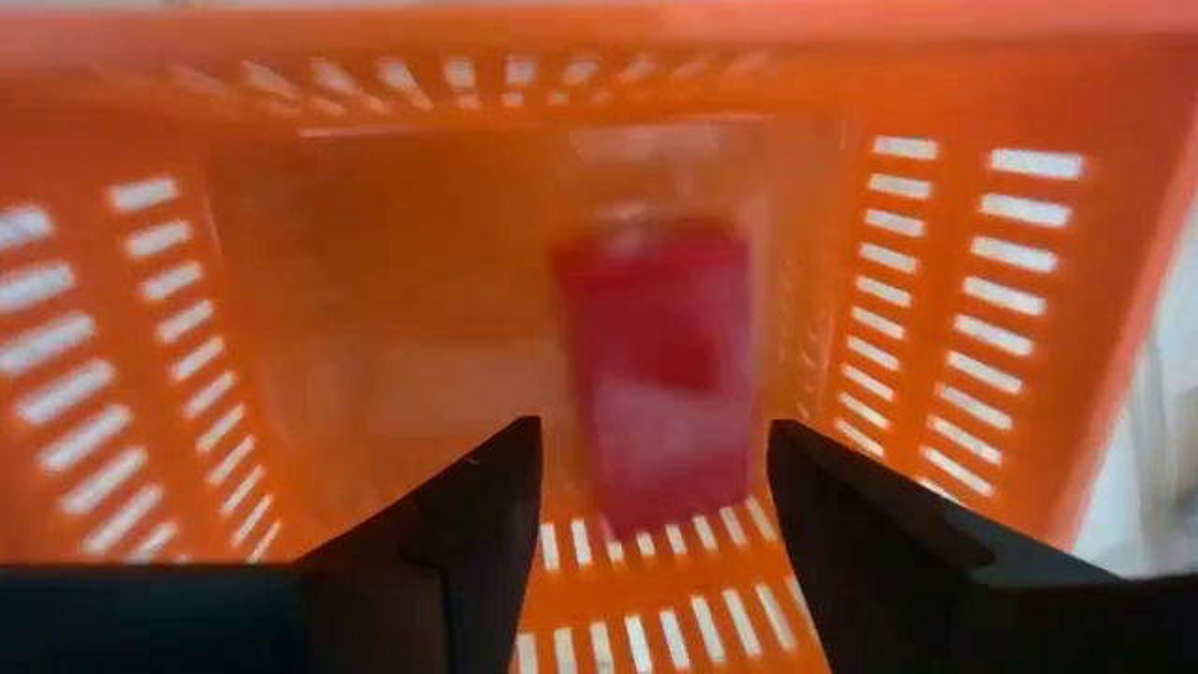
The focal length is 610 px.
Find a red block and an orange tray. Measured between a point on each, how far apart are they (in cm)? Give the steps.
Red block: pixel (654, 356), depth ~ 12.2 cm
Orange tray: pixel (223, 281), depth ~ 11.1 cm
Difference in the image plane ~ 8.2 cm
Depth difference = 12.2 - 11.1 = 1.1 cm
Straight-line distance = sqrt(difference in the image plane**2 + depth difference**2) = sqrt(8.2**2 + 1.1**2) = 8.3 cm
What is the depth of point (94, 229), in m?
0.079
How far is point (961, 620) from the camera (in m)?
0.057
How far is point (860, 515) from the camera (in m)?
0.074
